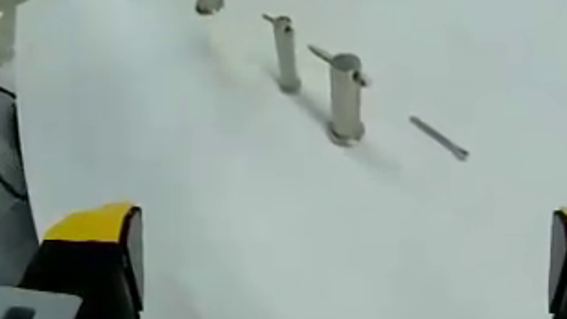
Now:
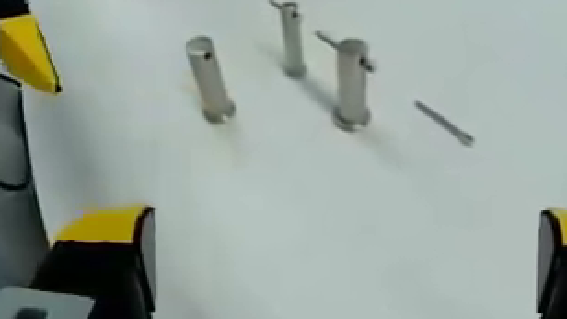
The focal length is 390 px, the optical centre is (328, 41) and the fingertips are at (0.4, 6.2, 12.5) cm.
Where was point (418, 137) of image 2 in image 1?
[413, 152]
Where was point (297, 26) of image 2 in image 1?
[290, 41]
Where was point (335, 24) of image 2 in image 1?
[328, 39]
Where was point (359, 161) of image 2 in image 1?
[353, 175]
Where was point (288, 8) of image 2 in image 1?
[281, 22]
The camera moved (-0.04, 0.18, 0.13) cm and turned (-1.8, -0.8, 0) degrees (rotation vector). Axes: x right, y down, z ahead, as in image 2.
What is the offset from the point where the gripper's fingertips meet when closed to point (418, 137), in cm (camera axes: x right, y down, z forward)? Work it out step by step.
In image 1: (413, 152)
Lens distortion: small
Without the rotation = (413, 152) rotated by (1.8, 0.8, 0) degrees = (418, 139)
Disparity in y = 139 − 137 = 2 px, too small to triangulate
Estimated depth ≈ 25.9 cm
Right of the camera ≈ 6.2 cm
Down from the camera ≈ 6.7 cm
Offset = (right, down, depth) − fingertips = (6.2, 6.7, 25.9) − (0.4, 6.2, 12.5) = (5.8, 0.5, 13.4) cm
Would closing now pinch that exact spot? no
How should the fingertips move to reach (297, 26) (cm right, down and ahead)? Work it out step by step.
In image 1: (290, 41)
Lens distortion: small
Without the rotation = (290, 41) rotated by (1.8, 0.8, 0) degrees = (295, 29)
Disparity in y = 29 − 26 = 3 px, too small to triangulate
Estimated depth ≈ 28.7 cm
Right of the camera = (x − centre x) × depth ÷ focal length = (297 − 328) × 28.7 ÷ 390 = -2.3 cm
Down from the camera = (y − centre y) × depth ÷ focal length = (26 − 41) × 28.7 ÷ 390 = -1.1 cm
Offset = (right, down, depth) − fingertips = (-2.3, -1.1, 28.7) − (0.4, 6.2, 12.5) = (-2.7, -7.3, 16.2) cm
Would closing now pinch that exact spot? no
